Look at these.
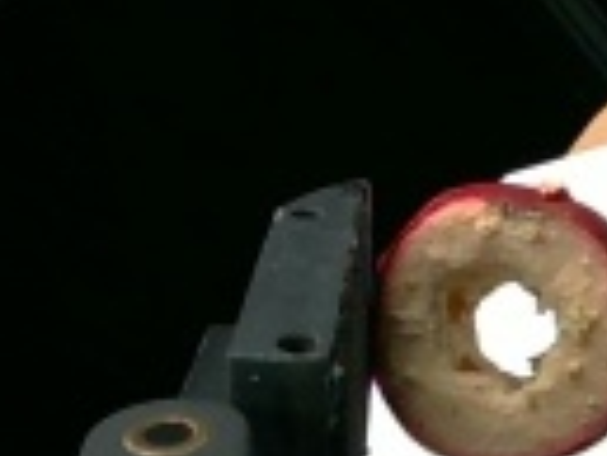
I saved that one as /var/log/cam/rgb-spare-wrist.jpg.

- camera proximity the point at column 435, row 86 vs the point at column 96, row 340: the point at column 96, row 340
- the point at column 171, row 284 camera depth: 1.32 m
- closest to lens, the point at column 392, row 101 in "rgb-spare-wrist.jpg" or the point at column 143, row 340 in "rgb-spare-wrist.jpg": the point at column 143, row 340 in "rgb-spare-wrist.jpg"
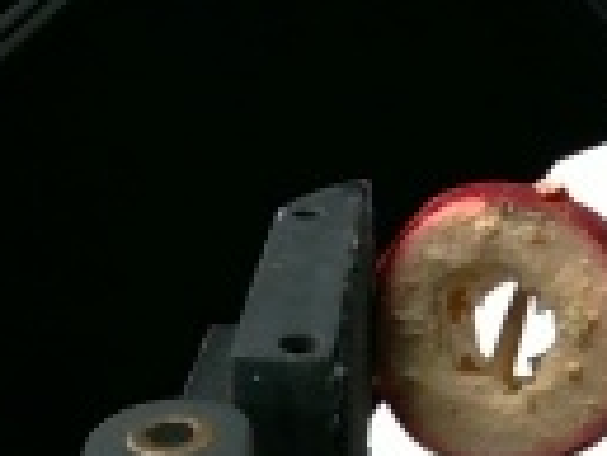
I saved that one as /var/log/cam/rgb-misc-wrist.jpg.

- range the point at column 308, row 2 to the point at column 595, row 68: 0.44 m
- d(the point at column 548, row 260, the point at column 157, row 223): 1.23 m
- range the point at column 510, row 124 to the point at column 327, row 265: 1.49 m
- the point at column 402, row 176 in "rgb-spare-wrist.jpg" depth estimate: 1.49 m
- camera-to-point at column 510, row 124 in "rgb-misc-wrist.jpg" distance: 1.53 m
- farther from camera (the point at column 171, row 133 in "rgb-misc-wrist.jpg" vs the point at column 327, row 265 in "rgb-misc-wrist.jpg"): the point at column 171, row 133 in "rgb-misc-wrist.jpg"
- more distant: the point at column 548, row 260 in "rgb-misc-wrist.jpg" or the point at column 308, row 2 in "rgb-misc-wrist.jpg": the point at column 308, row 2 in "rgb-misc-wrist.jpg"
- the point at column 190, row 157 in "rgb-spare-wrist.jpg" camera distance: 1.35 m
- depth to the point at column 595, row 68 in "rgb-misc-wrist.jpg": 1.49 m
